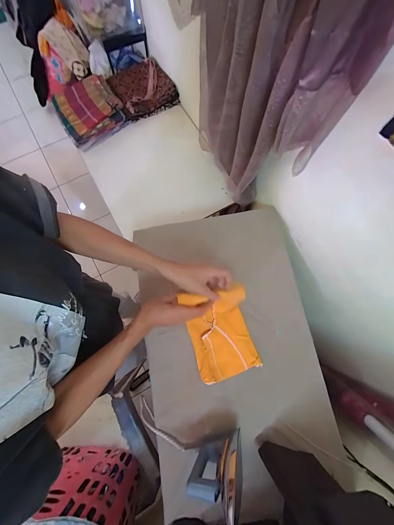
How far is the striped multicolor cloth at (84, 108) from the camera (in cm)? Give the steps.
Endpoints: (72, 82), (105, 137)
True size ≈ 27.1 cm
Size in pixels = √((105 - 72)² + (137 - 82)²) = 64 px
Focal length ≈ 210 px
Distance = focal length · true size / size in pixels = 210 · 27.1 / 64 = 88.9 cm
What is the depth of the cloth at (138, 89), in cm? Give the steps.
Endpoints: (123, 111), (175, 85)
True size ≈ 26.1 cm
Size in pixels = √((175 - 123)² + (111 - 85)²) = 58 px
Distance = focal length · true size / size in pixels = 210 · 26.1 / 58 = 94.5 cm
